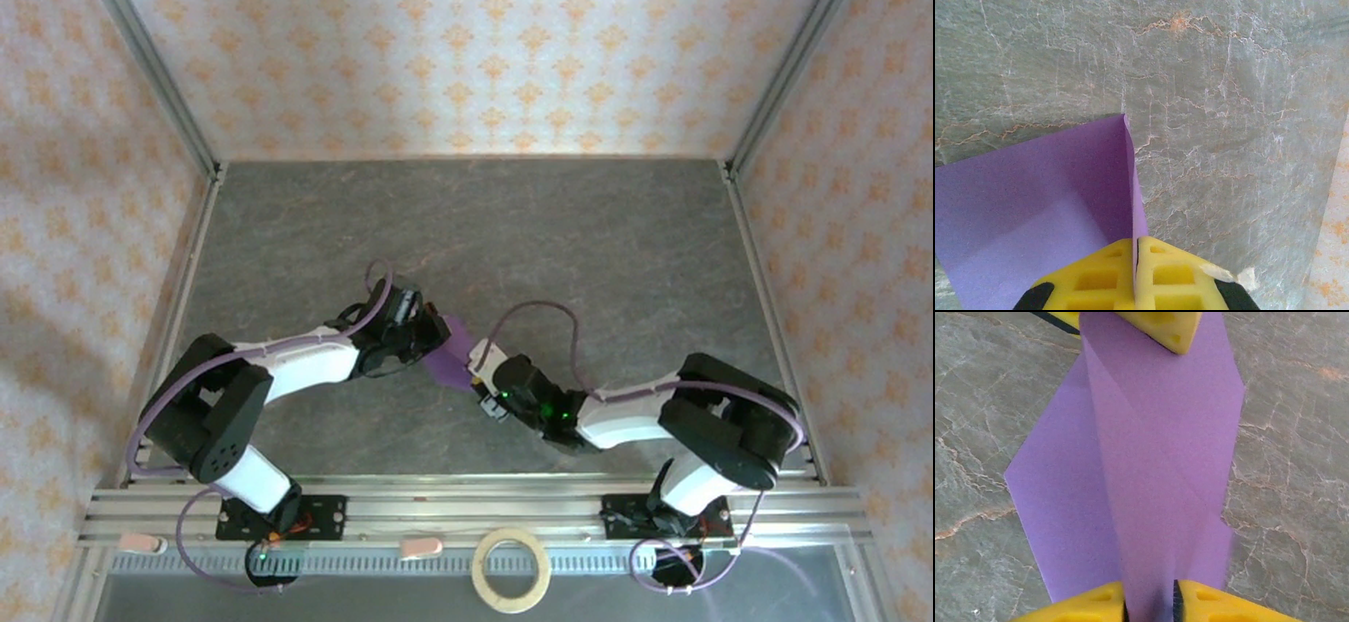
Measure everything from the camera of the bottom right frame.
Question: Within 0.02 m, is the end effector aimed at the sheet at [1159, 458]? Reply YES or NO.
Answer: NO

Question: What distance along the pointing axis separates the jaws from the sheet at [1159, 458], in m? Tell me briefly.
Answer: Estimated 0.031 m.

